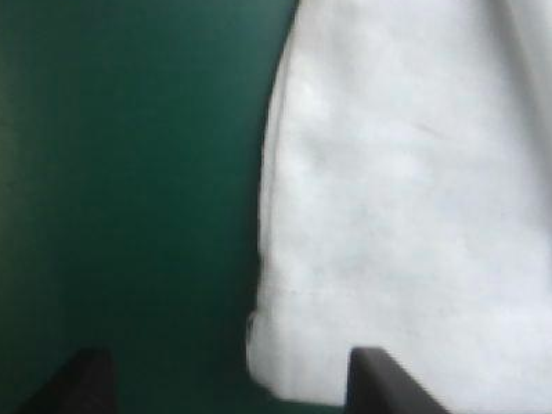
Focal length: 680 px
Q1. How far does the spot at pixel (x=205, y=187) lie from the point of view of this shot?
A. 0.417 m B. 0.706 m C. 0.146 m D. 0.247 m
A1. C.

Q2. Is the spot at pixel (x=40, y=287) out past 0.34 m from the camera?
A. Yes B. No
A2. B.

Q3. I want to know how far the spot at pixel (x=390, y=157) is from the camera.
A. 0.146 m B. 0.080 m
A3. A.

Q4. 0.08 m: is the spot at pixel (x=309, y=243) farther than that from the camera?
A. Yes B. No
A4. A.

